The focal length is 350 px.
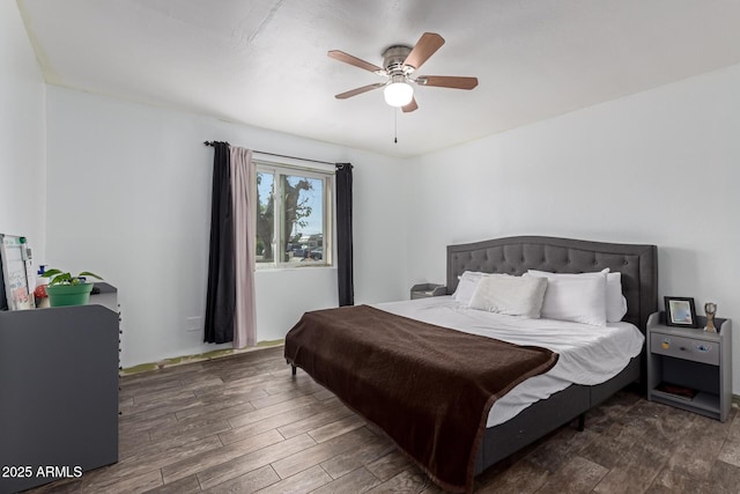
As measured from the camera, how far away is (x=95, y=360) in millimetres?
1865

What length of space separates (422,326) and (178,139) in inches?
118

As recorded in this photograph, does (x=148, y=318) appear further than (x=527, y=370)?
Yes

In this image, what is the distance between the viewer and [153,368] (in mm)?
3334

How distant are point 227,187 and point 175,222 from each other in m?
0.61

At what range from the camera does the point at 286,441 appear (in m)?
2.16

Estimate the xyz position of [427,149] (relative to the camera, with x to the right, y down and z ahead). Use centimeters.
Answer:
(81, -137, 488)

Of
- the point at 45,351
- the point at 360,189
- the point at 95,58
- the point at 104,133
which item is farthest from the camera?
the point at 360,189

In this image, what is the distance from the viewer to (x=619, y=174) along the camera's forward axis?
10.2ft

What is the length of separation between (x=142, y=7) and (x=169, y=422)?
259cm

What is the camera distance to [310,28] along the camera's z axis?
2.11m

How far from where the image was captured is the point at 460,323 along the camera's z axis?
2852 millimetres

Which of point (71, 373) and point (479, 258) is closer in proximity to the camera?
point (71, 373)

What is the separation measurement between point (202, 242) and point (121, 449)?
6.65 ft

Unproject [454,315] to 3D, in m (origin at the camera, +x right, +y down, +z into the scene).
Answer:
(0.77, 0.62, 3.16)

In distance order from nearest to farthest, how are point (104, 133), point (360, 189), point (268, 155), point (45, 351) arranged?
point (45, 351) < point (104, 133) < point (268, 155) < point (360, 189)

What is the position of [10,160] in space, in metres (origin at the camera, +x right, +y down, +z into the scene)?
(-2.01, -0.49, 1.94)

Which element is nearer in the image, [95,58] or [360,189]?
[95,58]

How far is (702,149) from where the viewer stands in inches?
106

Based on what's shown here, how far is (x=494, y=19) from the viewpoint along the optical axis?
2.04 m

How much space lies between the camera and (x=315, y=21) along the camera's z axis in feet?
6.70

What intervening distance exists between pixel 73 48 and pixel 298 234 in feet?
8.61

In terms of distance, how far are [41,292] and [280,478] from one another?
5.91 feet
